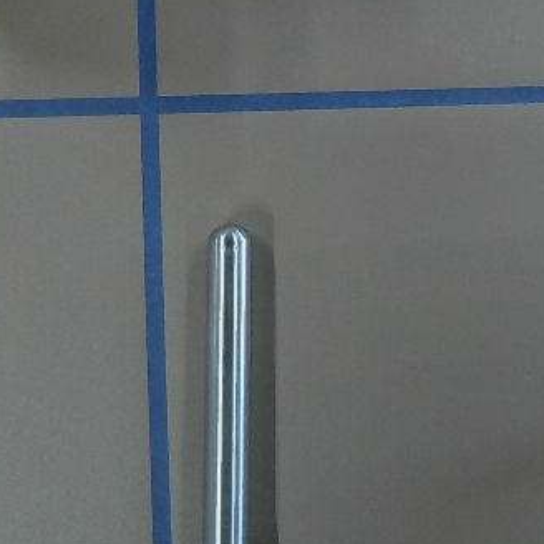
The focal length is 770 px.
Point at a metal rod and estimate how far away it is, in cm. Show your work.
Location: (224, 543)
Edges: (207, 394), (247, 394)
Apparent size = 247 - 207 = 40 px
Actual size ~ 2.1 cm
Depth = focal length * actual size / apparent size = 770 * 2.1 / 40 = 40.4 cm
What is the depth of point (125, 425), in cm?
41.6
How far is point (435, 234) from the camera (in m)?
0.433
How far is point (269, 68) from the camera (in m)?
0.428
